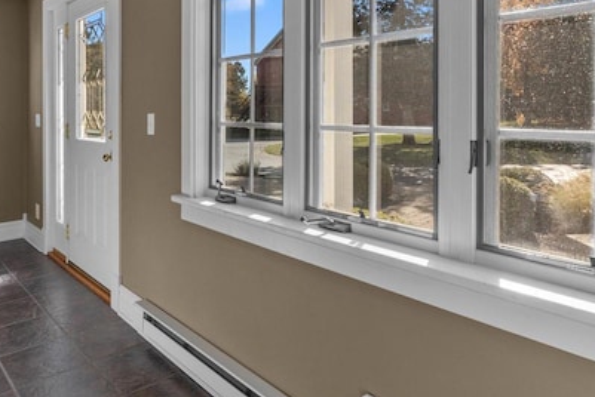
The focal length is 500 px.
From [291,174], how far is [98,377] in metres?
1.38

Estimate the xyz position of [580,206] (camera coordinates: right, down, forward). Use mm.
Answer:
(659, 14, 1278)

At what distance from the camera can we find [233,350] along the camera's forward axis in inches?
87.7

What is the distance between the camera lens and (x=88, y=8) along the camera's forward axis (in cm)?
338

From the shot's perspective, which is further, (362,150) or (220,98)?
(220,98)

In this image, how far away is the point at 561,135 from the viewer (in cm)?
128

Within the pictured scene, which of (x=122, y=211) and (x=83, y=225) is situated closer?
(x=122, y=211)

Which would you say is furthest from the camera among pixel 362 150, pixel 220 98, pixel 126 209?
pixel 126 209

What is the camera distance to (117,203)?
302cm

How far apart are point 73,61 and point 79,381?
95.0 inches

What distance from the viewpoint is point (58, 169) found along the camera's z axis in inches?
158

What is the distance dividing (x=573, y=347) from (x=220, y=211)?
136 cm

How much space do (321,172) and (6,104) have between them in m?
3.85

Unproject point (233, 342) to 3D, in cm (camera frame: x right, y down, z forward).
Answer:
(-29, 63, 223)

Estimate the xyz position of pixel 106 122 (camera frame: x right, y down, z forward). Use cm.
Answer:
(-128, -51, 321)

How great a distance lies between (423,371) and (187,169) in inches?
55.6

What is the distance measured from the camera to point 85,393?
2220 millimetres

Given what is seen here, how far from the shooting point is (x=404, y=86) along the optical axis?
1586mm

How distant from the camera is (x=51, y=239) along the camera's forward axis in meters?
4.15

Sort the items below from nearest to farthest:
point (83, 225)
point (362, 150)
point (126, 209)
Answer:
point (362, 150) → point (126, 209) → point (83, 225)

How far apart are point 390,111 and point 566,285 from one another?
678 millimetres

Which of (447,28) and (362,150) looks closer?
(447,28)

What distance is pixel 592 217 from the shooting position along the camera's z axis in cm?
126
